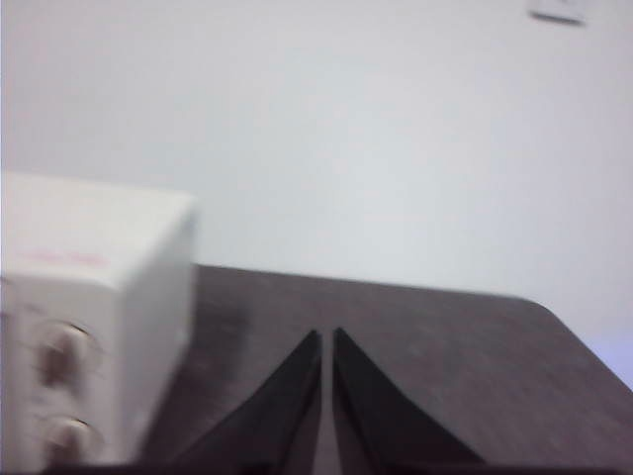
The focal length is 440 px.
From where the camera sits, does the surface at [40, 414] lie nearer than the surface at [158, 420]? Yep.
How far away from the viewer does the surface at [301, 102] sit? 68.4 centimetres.
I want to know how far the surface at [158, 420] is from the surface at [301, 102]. 47.4 centimetres.
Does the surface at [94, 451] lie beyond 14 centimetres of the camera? Yep.
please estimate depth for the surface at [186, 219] 40.3 centimetres.
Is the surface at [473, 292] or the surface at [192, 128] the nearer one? The surface at [192, 128].
